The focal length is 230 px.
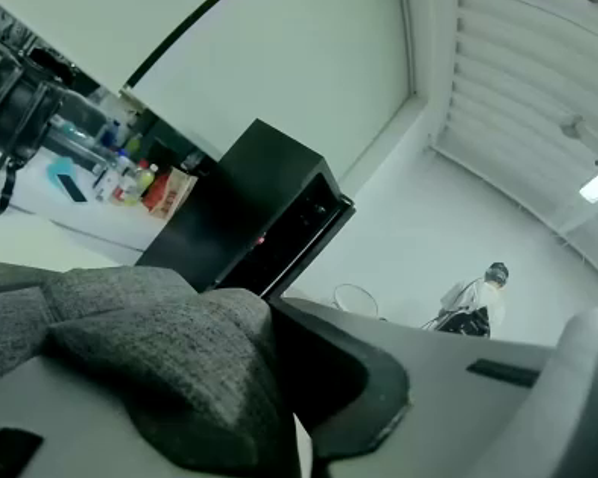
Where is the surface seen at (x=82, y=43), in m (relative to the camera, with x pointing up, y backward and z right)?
(0.577, -0.345, -0.661)

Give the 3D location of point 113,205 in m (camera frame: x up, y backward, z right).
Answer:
(0.101, -0.722, -0.727)

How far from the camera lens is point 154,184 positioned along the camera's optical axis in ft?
2.994

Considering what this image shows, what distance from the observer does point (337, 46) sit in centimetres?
102.6

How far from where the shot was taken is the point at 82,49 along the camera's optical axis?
359 millimetres

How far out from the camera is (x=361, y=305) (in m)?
2.633

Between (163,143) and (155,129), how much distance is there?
9.1cm

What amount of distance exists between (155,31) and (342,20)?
1.007 metres

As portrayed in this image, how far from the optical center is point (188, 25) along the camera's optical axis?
528 mm

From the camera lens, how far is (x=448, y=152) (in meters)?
2.593

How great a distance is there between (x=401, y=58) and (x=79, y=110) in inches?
92.34

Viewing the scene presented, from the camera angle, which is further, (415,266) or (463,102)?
(415,266)

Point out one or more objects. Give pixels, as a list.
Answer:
- grey cloth [90, 330]

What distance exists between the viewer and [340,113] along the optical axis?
4.750 ft

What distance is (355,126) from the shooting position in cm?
169.0

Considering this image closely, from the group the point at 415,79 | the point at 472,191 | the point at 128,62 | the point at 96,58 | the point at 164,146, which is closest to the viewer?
the point at 96,58

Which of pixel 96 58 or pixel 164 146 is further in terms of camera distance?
pixel 164 146

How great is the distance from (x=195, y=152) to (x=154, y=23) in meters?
0.804
